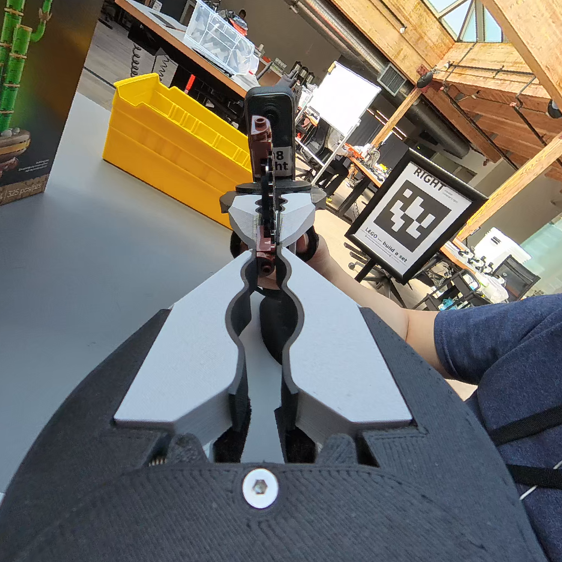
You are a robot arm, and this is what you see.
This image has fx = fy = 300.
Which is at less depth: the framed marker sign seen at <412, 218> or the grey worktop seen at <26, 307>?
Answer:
the grey worktop
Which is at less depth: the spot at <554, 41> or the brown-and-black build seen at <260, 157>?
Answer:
the brown-and-black build seen at <260, 157>
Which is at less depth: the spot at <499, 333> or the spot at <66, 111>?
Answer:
the spot at <66, 111>
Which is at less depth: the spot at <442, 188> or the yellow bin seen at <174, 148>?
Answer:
the yellow bin seen at <174, 148>
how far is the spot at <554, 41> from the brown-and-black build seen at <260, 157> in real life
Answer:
~551.4 centimetres
